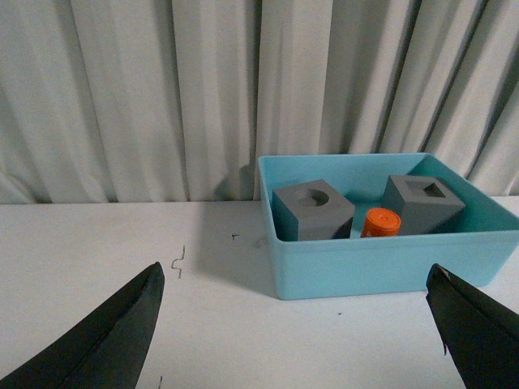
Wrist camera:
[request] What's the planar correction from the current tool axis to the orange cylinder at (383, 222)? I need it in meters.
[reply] right 0.159 meters, down 0.175 meters
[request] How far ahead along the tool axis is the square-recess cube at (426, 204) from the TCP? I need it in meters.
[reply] 0.323 meters
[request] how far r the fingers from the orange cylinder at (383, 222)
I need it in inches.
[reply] 14.5 inches
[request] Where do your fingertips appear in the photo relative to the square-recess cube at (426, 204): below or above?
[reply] below
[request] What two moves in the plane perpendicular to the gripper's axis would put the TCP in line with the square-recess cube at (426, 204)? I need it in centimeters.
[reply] right 23.4 centimeters, down 17.1 centimeters
